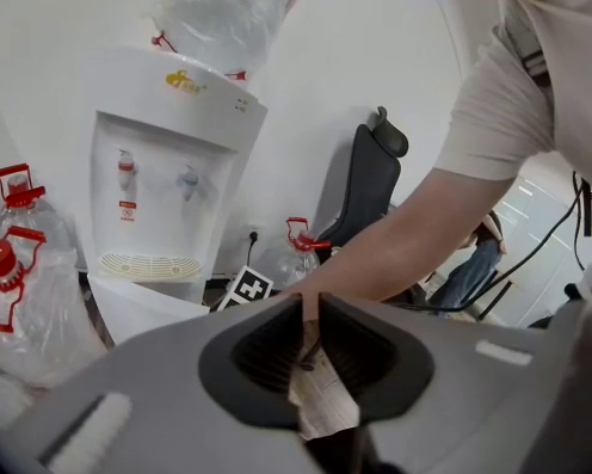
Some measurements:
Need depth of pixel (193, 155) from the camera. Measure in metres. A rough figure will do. 0.27 m
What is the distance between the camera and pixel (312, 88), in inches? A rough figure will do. 21 in
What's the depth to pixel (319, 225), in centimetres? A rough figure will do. 98 cm
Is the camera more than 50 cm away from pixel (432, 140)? yes
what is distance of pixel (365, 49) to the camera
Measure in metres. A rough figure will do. 0.48 m
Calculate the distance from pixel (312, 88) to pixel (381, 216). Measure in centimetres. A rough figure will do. 75 cm
